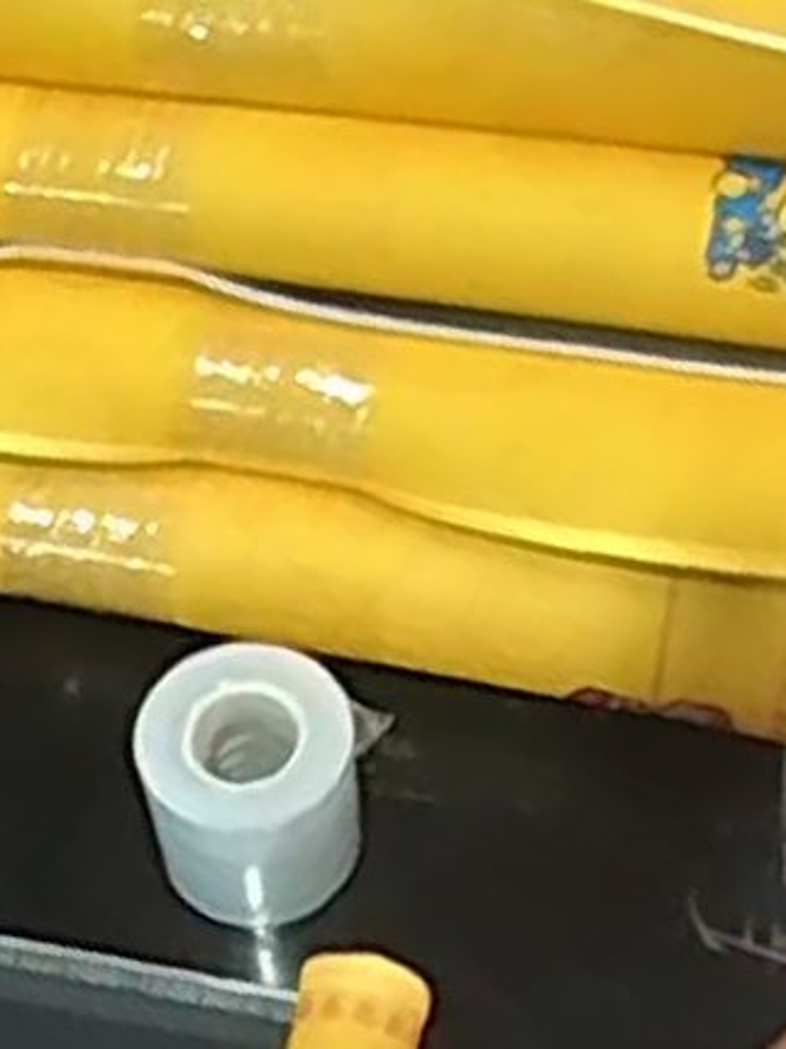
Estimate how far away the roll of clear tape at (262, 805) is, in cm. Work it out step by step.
Edges: (248, 641), (248, 930)
Real size ~ 9.0 cm
Apparent size = 930 - 641 = 289 px
Focal length ~ 1890 px
Depth = focal length * real size / apparent size = 1890 * 9.0 / 289 = 58.9 cm
